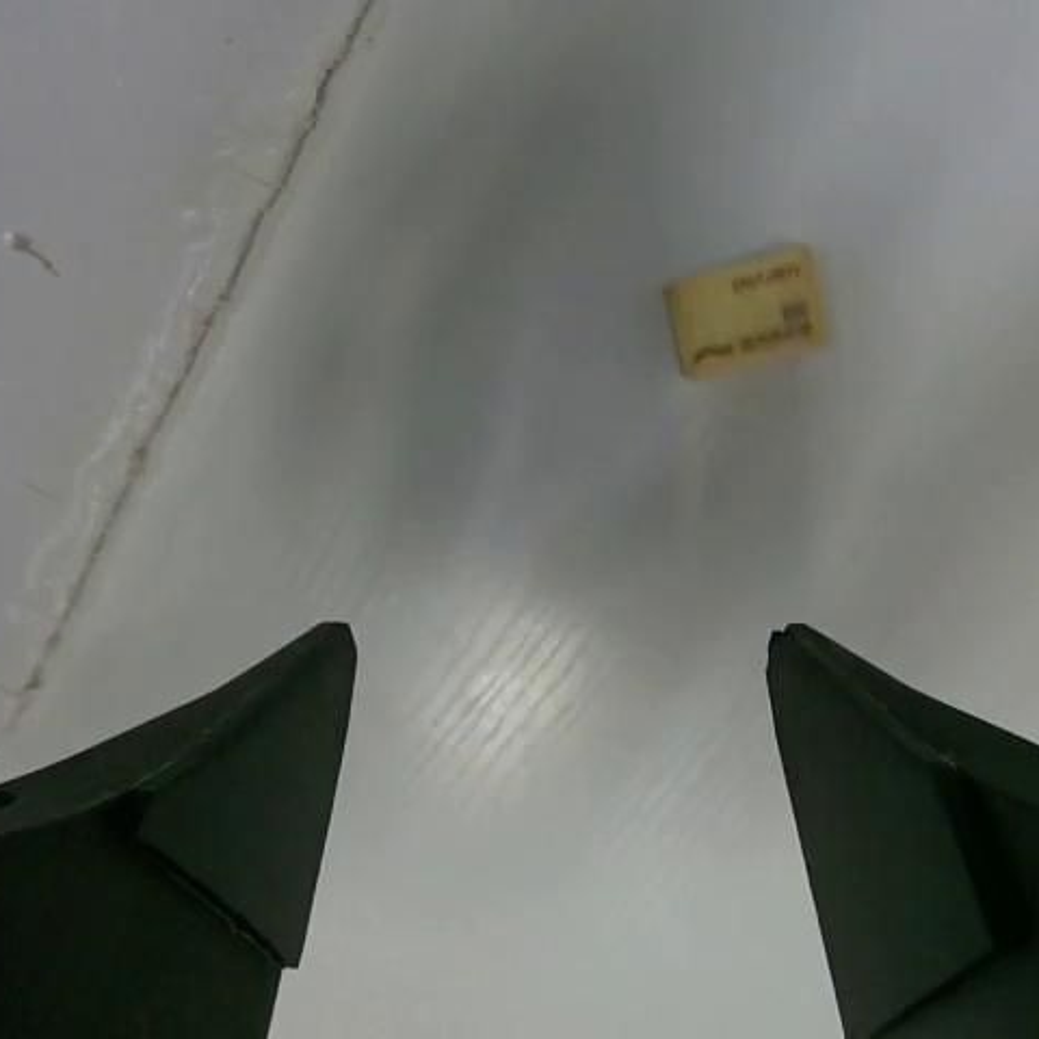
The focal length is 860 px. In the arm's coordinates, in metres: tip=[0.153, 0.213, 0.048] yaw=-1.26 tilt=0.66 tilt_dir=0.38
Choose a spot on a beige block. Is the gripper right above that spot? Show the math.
Beige block: at (754, 312)
Spot straight below the gripper: (573, 566)
Offset right in the image: about 0.040 m
Offset up in the image: about 0.060 m
Image right, in the arm's axes = (cos(yaw), sin(yaw)) = (cos(-1.26), sin(-1.26)) = (0.306, -0.952)
Image up, in the arm's axes = (-sin(yaw), cos(yaw)) = (0.952, 0.306)
Move = offset right * image right + offset up * image up = 0.040 * (0.306, -0.952) + 0.060 * (0.952, 0.306) = (0.069, -0.020) m
Target = tip + move = (0.153, 0.213) + (0.069, -0.020) = (0.222, 0.193) m
Distance to move = sqrt(0.069^2 + (-0.020)^2) = 0.072 m
Lined up (within 0.02 m)? 0.072 >= 0.02, so no
